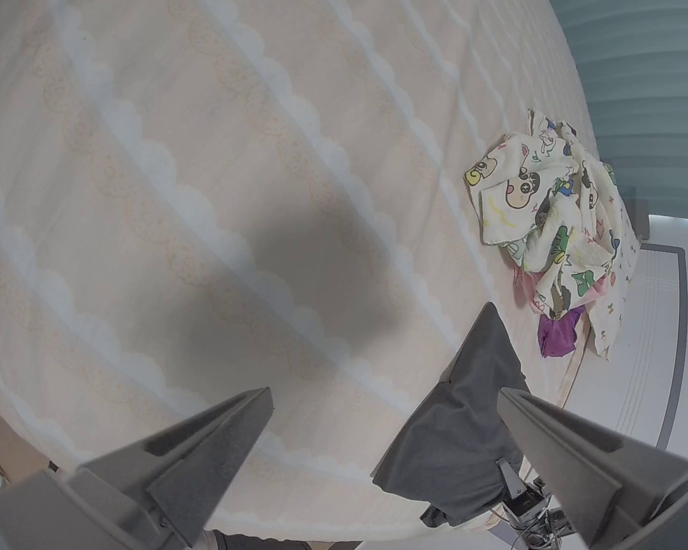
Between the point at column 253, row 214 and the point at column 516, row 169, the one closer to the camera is the point at column 253, row 214.
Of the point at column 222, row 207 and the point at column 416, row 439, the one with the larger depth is the point at column 416, row 439.
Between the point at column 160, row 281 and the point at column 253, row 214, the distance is 2.2 inches.
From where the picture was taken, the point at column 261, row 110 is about 4.5 inches away.
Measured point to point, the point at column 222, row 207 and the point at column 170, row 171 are 1.2 inches apart.
